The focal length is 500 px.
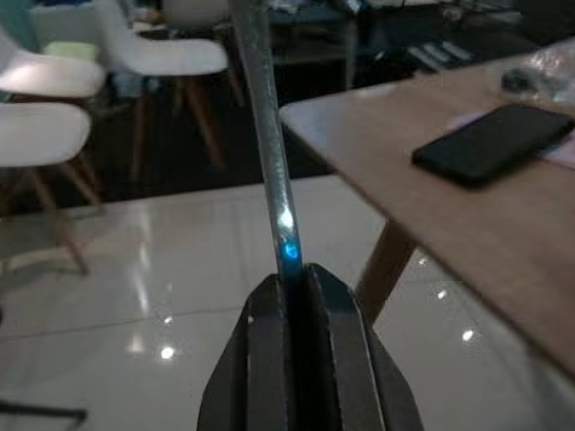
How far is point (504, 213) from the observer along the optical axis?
389 mm

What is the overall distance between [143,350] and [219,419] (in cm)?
105.4

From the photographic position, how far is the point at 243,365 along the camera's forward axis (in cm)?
7.6

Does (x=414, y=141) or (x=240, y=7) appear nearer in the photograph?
(x=240, y=7)

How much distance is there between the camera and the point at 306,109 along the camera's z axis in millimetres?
557

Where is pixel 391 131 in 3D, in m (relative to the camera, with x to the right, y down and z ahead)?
(0.104, -0.083, 0.510)

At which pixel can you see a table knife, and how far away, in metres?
(271, 150), 0.100 metres

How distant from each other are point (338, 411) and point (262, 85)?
59mm

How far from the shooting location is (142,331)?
3.581ft

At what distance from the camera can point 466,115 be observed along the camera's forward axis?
1.755 ft

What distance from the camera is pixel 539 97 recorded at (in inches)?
21.86

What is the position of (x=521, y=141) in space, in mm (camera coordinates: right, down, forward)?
(204, -65, 455)

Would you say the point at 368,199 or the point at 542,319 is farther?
the point at 368,199

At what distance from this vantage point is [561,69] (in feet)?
1.945

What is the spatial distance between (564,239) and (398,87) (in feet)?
0.994

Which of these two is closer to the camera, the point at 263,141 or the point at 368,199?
the point at 263,141

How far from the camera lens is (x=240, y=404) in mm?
70

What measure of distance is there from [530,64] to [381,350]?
2.048 feet
